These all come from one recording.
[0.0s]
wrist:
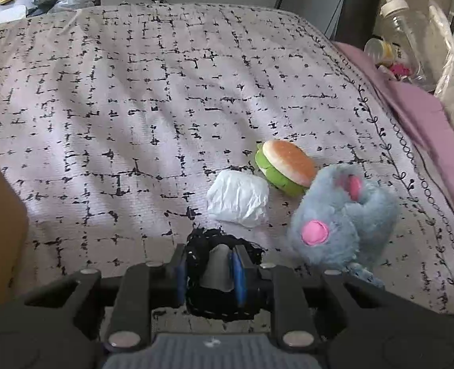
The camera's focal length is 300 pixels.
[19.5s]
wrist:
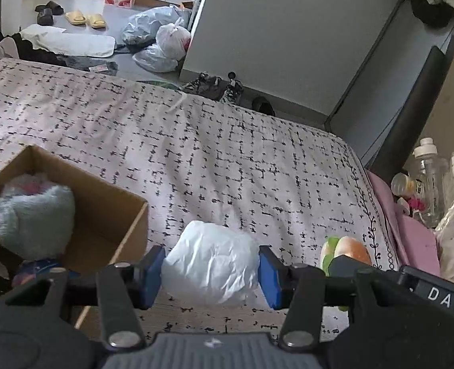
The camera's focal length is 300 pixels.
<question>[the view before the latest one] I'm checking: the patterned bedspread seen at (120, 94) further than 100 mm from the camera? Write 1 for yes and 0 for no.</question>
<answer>1</answer>
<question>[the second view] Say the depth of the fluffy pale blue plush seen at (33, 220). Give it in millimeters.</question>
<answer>I'd say 219 mm.</answer>
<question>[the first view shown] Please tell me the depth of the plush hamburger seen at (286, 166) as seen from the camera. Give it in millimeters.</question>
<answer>The camera is 239 mm from the plush hamburger seen at (286, 166).</answer>
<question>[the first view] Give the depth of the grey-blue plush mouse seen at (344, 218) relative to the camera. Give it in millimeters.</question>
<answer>I'd say 178 mm.</answer>
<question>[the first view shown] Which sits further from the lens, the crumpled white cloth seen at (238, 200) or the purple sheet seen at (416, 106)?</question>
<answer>I think the purple sheet.</answer>
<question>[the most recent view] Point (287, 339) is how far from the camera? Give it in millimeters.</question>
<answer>Approximately 61 mm.</answer>
